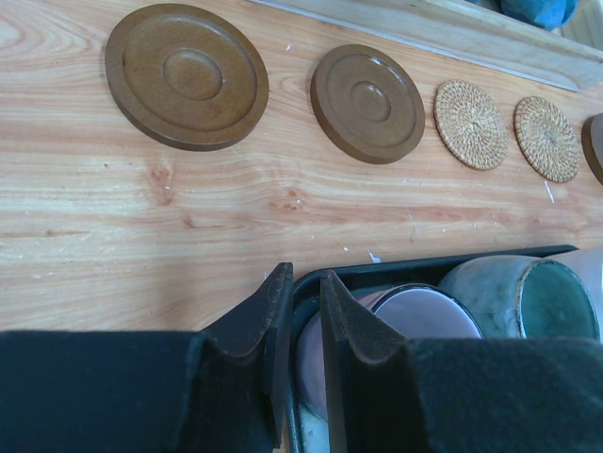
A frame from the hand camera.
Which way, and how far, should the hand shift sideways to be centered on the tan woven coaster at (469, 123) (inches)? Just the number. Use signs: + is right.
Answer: 6
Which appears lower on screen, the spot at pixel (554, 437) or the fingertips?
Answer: the spot at pixel (554, 437)
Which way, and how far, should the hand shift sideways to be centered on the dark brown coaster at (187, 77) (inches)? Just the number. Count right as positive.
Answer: -3
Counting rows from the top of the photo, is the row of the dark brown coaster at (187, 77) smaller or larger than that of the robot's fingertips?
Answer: smaller
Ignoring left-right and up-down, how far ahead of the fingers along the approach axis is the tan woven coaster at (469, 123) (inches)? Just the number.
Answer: 9
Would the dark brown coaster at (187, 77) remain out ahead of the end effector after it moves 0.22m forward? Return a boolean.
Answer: false
